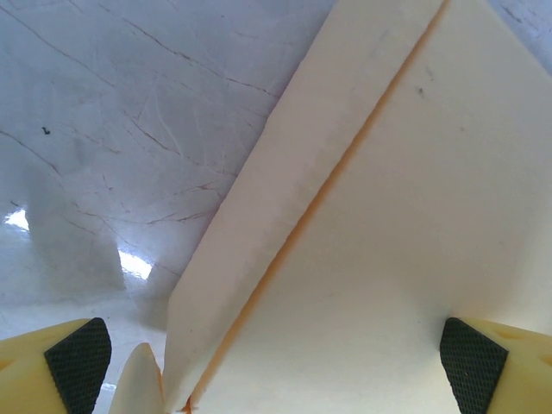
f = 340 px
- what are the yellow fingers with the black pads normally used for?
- gripping and picking things up
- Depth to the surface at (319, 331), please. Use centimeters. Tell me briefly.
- Around 8.1 centimeters.
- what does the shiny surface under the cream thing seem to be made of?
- polished marble or marble-look tile
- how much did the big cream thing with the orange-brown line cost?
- i can't tell its price from the photo.
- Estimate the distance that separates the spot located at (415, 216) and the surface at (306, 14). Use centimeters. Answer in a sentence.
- The distance is about 6.0 centimeters.
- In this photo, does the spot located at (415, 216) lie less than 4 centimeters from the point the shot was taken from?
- No.
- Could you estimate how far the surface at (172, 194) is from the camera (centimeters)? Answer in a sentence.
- The surface at (172, 194) sits about 9.9 centimeters away.
